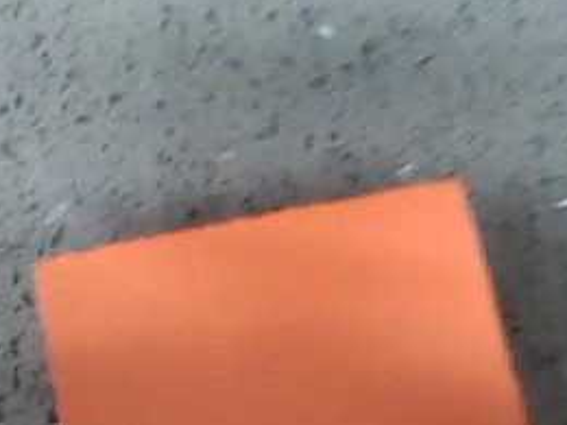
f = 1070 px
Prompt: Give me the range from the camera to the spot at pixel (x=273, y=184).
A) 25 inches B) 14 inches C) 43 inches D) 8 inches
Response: D)

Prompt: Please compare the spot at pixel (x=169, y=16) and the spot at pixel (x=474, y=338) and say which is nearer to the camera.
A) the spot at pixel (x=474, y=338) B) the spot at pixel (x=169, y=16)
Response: A)

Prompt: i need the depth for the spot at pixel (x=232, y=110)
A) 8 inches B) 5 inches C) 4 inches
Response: A)

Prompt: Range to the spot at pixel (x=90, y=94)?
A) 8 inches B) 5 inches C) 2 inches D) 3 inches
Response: A)

